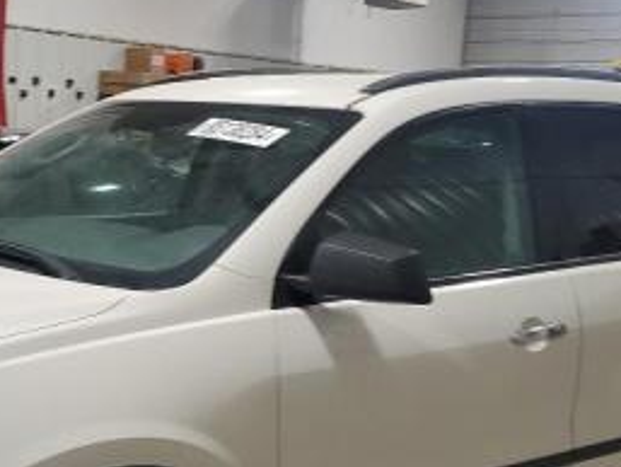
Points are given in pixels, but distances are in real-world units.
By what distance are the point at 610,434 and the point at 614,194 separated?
66 centimetres

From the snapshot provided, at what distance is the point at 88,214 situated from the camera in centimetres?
277

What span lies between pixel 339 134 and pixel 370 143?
0.08m

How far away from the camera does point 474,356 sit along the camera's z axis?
2.76 meters

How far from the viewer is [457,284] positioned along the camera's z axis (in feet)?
9.22

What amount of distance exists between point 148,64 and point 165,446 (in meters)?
9.59

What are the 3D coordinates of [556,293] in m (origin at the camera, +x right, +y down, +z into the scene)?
(0.62, 0.15, 2.99)

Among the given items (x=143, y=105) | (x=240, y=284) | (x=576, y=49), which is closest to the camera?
(x=240, y=284)

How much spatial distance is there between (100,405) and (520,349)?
3.92 ft

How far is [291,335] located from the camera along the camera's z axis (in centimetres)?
240

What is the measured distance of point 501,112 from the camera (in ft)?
10.2

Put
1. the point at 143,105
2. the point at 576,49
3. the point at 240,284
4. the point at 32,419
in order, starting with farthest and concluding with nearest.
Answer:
the point at 576,49 > the point at 143,105 > the point at 240,284 > the point at 32,419

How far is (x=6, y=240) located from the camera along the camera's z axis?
2.63 m

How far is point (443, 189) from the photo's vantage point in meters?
2.90

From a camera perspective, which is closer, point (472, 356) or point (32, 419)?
point (32, 419)

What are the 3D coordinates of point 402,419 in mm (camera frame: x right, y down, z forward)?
(202, 417, 2603)

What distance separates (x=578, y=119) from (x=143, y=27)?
9.24 metres

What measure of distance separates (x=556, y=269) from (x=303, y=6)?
11250 millimetres

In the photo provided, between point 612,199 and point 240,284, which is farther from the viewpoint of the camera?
point 612,199

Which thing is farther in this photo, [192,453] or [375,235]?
[375,235]

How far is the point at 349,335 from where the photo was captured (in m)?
2.51

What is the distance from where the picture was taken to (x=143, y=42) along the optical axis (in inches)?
474

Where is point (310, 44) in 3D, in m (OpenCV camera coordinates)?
(-0.02, -2.28, 14.12)
